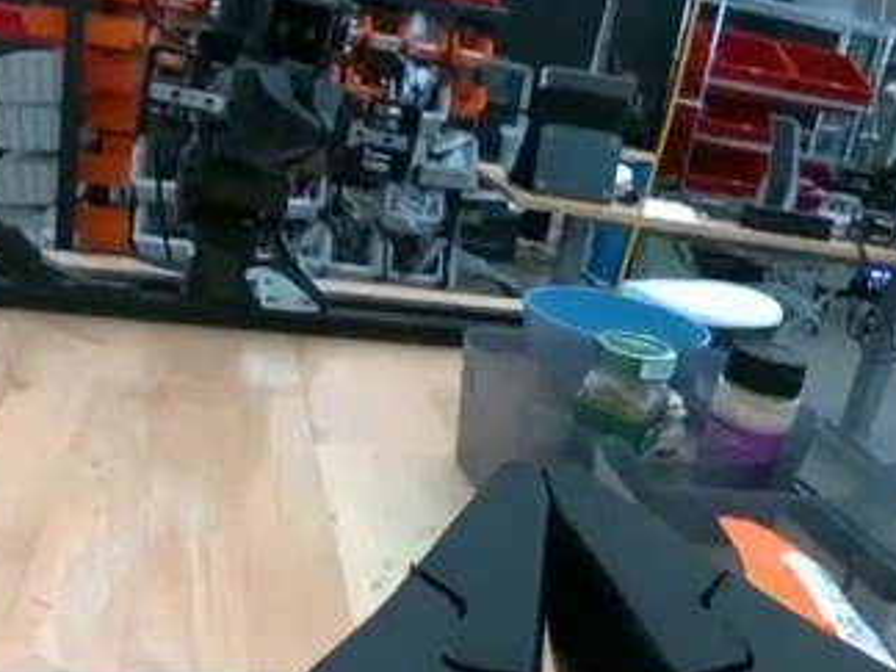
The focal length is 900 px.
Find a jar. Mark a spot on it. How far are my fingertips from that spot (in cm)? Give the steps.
Where the fingertips would meet: pixel (537, 494), depth ≈ 10.9 cm
Jar: pixel (620, 402), depth ≈ 48.0 cm
Forward = object depth - fingertip depth = 48.0 - 10.9 = 37.1 cm
Right of the fingertips ≈ 8.1 cm
Down from the fingertips ≈ 1.4 cm
Straight-line distance = √(forward² + right² + down²) = √(37.1² + 8.1² + 1.4²) = 38.0 cm
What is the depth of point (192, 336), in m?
0.590
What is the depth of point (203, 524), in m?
0.401
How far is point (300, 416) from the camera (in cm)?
51.7
